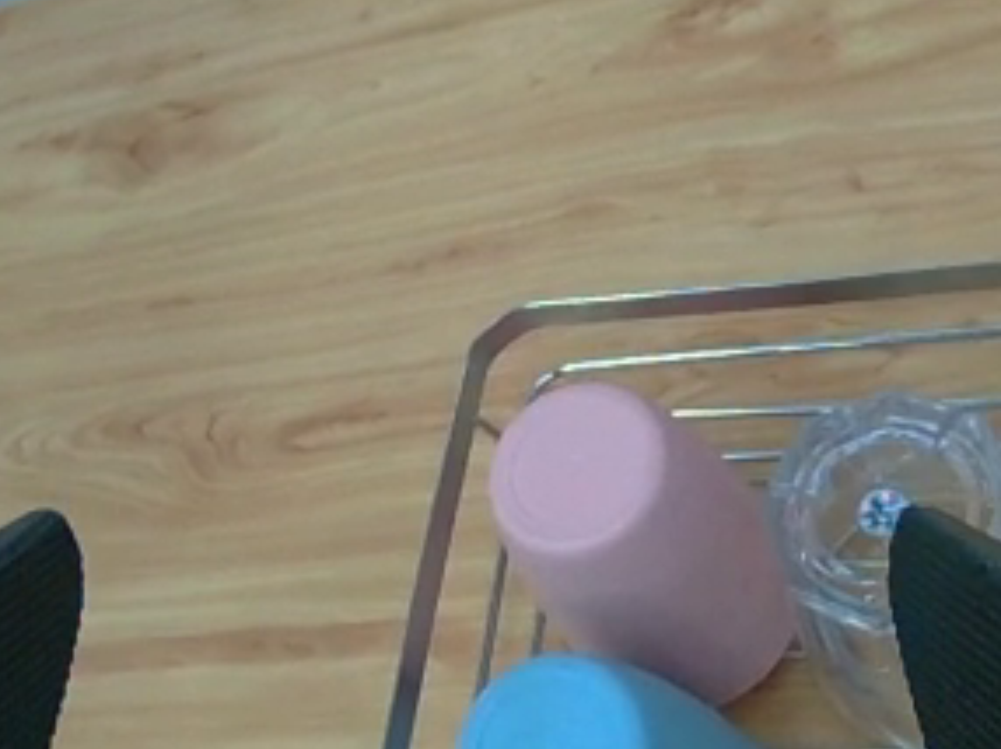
in camera coordinates (x forward, y left, z up), what is the position of the pink cup? use cm.
Answer: 35.2, -3.5, -4.3
